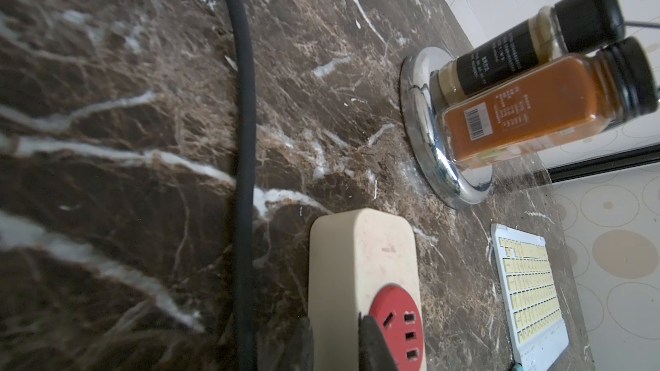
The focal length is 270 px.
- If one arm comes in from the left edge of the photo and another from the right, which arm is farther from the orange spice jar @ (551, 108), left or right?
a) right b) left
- b
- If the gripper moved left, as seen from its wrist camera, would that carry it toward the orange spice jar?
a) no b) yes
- a
